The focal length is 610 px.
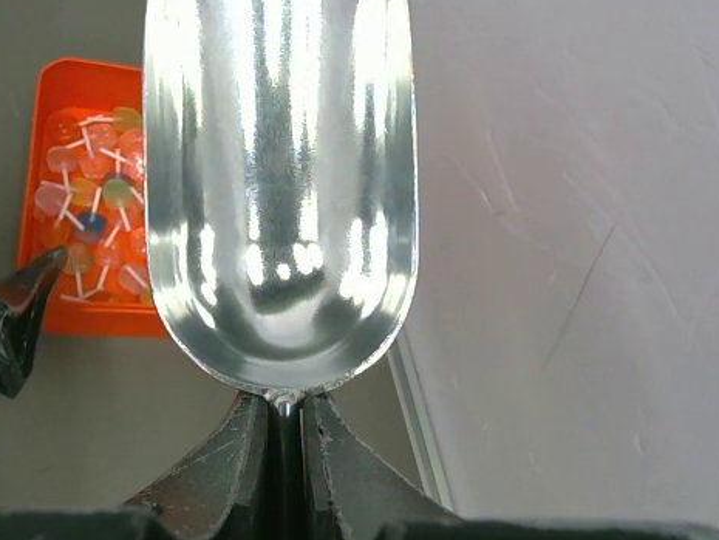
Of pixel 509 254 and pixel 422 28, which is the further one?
pixel 422 28

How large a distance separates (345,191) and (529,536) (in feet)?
0.337

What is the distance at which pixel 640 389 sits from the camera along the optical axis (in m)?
0.336

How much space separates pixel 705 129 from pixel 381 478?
0.902 feet

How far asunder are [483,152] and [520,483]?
23.2 centimetres

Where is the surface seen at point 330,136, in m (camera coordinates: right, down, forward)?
(-0.006, -0.027, 0.127)

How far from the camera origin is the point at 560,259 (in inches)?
14.87

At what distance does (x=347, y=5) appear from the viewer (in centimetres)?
12.4

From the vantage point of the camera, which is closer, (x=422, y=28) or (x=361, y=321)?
(x=361, y=321)

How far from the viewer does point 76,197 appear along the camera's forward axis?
42.9 cm

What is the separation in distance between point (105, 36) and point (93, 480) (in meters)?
0.361

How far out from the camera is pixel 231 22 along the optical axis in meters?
0.121

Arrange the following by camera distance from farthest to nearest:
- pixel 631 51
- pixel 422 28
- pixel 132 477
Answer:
1. pixel 422 28
2. pixel 132 477
3. pixel 631 51

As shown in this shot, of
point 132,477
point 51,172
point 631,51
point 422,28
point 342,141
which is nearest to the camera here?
point 342,141

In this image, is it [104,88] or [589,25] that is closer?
[589,25]

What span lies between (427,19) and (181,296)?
0.406m

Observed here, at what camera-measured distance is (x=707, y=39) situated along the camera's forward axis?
0.951ft

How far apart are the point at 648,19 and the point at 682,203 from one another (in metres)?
0.091

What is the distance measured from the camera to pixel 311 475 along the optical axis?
0.086 metres

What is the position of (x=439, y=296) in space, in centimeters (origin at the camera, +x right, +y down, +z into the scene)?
(6.3, 2.2, 49.2)

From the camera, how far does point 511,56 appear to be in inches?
15.73

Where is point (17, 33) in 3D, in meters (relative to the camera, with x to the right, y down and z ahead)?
(-0.275, -0.191, 0.474)

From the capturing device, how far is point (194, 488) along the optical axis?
0.079 m
